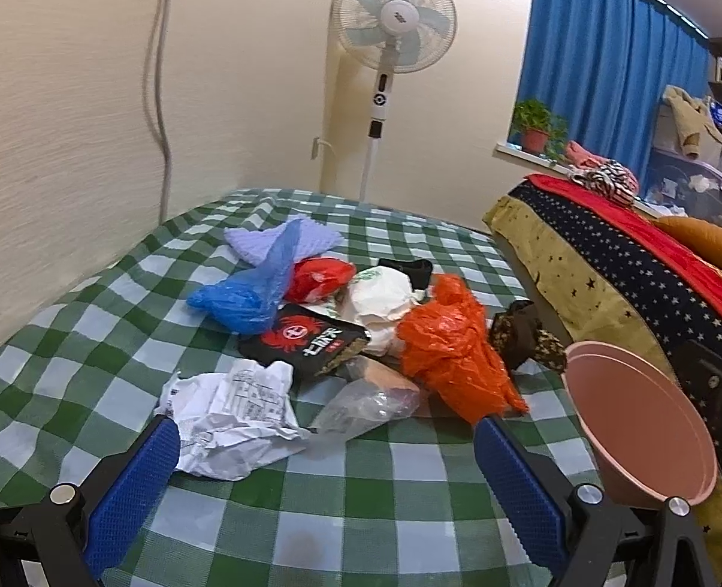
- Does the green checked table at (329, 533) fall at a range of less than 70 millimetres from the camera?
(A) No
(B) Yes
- (A)
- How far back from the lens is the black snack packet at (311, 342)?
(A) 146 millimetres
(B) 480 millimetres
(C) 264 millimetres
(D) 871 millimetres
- (C)
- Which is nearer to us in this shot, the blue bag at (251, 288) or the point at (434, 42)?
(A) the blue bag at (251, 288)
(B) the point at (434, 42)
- (A)
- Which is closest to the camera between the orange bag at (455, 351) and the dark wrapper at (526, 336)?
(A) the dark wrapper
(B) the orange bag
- (B)
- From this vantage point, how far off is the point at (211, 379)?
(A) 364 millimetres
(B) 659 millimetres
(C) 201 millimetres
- (C)
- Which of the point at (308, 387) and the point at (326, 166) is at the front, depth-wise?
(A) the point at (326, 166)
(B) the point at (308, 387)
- (B)
